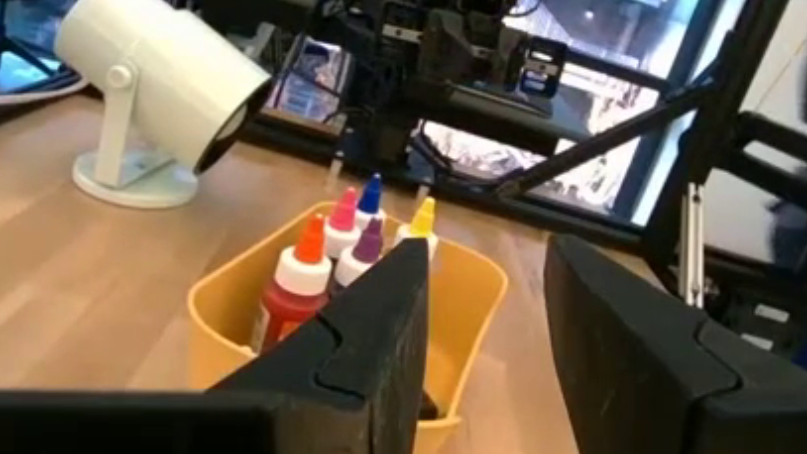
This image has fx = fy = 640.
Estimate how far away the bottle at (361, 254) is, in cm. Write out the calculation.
Actual span ≈ 4.0 cm
Edges: (332, 286), (382, 232)
Apparent span = √((382 − 332)² + (286 − 232)²) = 74 px
Depth = focal length × actual span ÷ apparent span = 640 × 4.0 ÷ 74 = 34.6 cm
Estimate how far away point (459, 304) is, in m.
0.460
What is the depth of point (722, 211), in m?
0.891
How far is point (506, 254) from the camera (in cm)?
69.4
